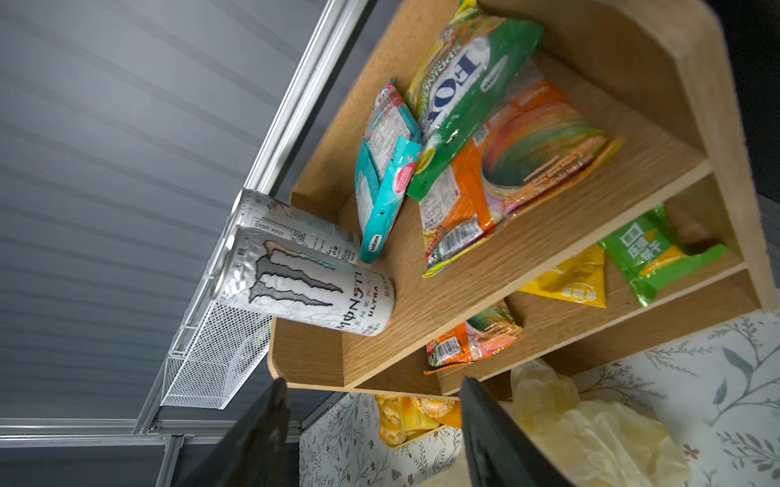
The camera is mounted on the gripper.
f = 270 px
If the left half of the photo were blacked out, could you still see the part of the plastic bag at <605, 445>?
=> yes
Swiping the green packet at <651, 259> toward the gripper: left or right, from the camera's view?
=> left
